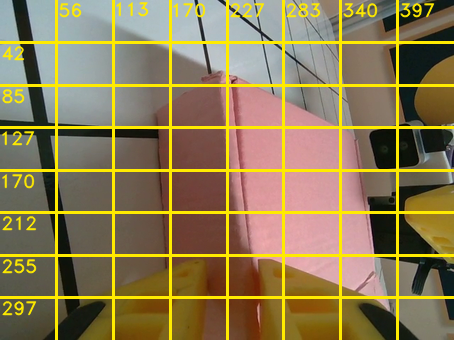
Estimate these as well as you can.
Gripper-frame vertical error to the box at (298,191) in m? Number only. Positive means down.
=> -0.008
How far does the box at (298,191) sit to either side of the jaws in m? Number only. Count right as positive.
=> 0.031
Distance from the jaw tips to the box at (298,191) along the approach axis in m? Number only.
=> 0.040
